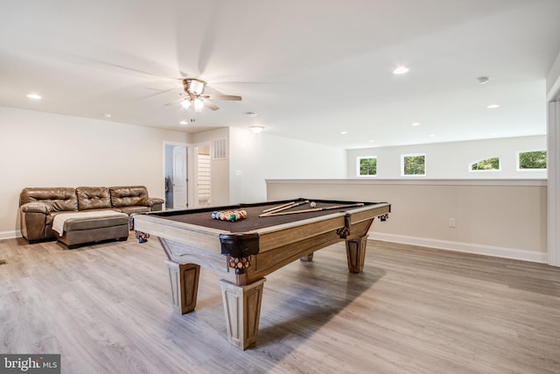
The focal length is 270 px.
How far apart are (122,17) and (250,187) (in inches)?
198

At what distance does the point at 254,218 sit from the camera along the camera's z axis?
7.50ft

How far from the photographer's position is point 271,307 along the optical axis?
230cm

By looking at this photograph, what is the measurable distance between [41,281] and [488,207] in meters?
5.56

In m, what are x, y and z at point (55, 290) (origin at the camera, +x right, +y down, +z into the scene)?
(-2.16, 0.99, 2.62)

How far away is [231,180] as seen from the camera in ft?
21.2

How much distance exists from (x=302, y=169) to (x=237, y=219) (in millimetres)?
6676

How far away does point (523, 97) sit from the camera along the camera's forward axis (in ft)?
13.8

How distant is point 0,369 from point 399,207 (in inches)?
187

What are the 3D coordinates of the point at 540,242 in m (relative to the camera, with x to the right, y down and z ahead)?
(3.33, 0.71, 3.49)

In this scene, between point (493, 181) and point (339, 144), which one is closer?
point (493, 181)

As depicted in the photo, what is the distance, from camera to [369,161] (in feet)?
35.4

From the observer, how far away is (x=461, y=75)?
3.29 meters

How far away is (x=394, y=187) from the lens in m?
4.63

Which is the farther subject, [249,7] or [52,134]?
[52,134]

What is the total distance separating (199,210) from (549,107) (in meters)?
4.28

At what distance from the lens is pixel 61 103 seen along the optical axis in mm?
4527

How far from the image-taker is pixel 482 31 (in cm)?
231

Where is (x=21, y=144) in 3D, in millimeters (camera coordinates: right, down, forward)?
(-4694, -763, 4945)

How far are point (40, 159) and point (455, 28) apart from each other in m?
6.69

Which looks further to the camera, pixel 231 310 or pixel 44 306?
pixel 44 306

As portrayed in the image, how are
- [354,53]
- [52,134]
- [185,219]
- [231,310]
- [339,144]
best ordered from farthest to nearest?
[339,144], [52,134], [354,53], [185,219], [231,310]

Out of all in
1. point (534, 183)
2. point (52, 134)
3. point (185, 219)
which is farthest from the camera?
point (52, 134)
